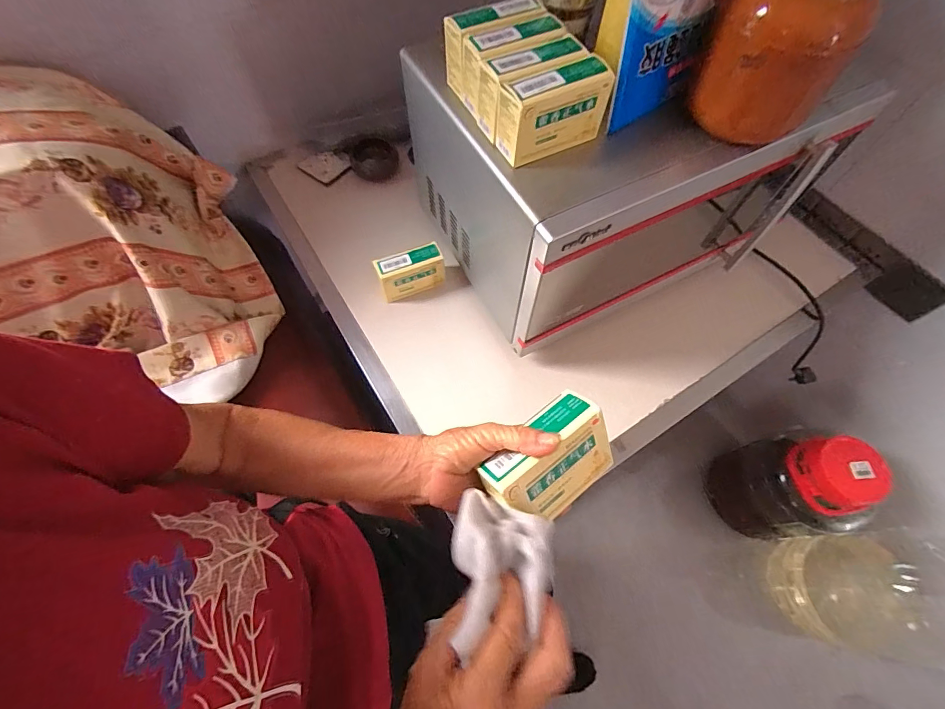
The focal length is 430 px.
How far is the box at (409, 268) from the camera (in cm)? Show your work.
Opposite edges: (379, 283), (444, 262)
Real size ~ 11.1 cm
Size in the image = sqrt((444 - 379)**2 + (283 - 262)**2) = 68 px
Distance from the camera = focal length * real size / size in the image = 430 * 11.1 / 68 = 70.2 cm
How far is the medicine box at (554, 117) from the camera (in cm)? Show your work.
Opposite edges: (495, 130), (612, 91)
Real size ~ 12.5 cm
Size in the image = sqrt((612 - 495)**2 + (130 - 91)**2) = 123 px
Distance from the camera = focal length * real size / size in the image = 430 * 12.5 / 123 = 43.7 cm
